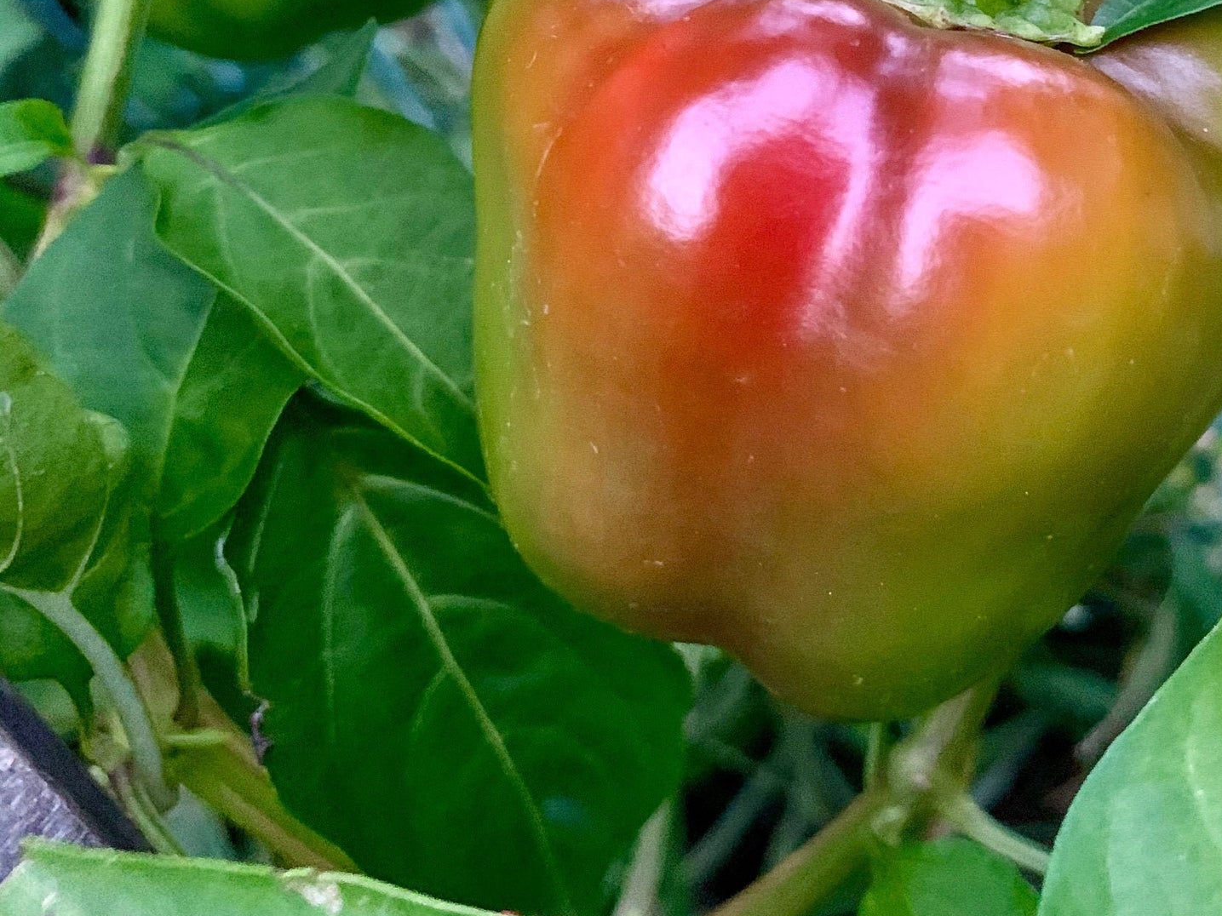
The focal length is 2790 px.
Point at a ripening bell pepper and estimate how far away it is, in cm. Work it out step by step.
Location: (851, 272)
Edge pixels: (480, 48), (1169, 465)
Size in the image = √((1169 - 480)² + (465 - 48)²) = 805 px
True size ≈ 7.8 cm
Distance from the camera = focal length × true size / size in the image = 2790 × 7.8 / 805 = 27.0 cm
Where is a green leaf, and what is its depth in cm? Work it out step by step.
Location: (444, 684)
Edge pixels: (268, 458), (613, 900)
Size in the image = √((613 - 268)² + (900 - 458)²) = 561 px
True size ≈ 6.5 cm
Distance from the camera = focal length × true size / size in the image = 2790 × 6.5 / 561 = 32.3 cm
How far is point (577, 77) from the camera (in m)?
0.272
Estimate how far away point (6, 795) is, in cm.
24.5
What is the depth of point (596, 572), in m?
0.287
